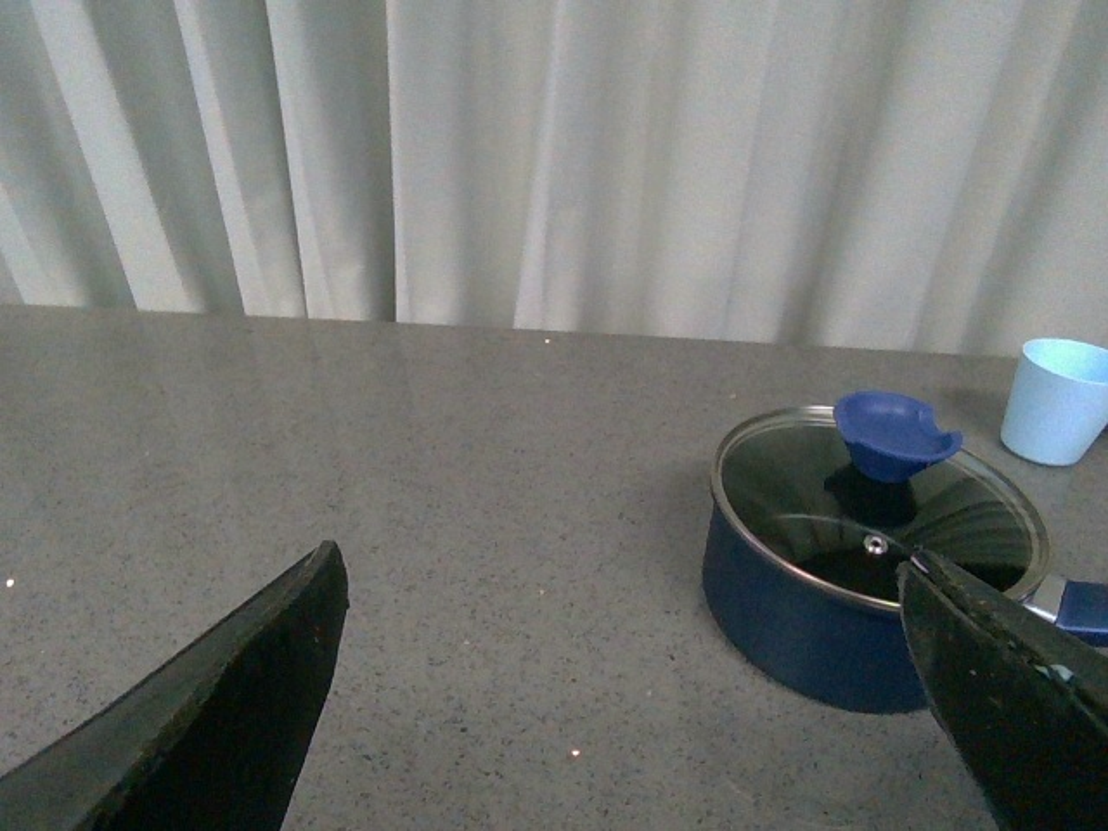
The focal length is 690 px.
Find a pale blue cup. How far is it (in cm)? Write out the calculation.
Position in the image: (1060, 404)
Edge pixels: (1044, 465), (1074, 342)
Span in the image = sqrt((1074 - 1044)^2 + (465 - 342)^2) = 127 px
True span ≈ 10.5 cm
Depth = focal length * true span / span in the image = 690 * 10.5 / 127 = 57.0 cm
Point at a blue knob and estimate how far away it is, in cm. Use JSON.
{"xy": [892, 435], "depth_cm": 35.4}
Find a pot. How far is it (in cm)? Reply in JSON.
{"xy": [779, 606], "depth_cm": 33.8}
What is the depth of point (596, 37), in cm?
58.8
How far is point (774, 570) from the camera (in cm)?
32.9
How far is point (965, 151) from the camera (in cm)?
60.4
